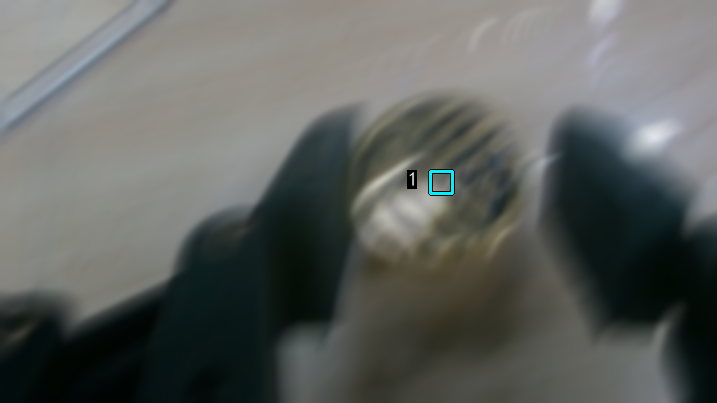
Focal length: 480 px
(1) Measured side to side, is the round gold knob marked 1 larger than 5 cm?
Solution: No
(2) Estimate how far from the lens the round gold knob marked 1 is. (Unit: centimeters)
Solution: 8.6 cm
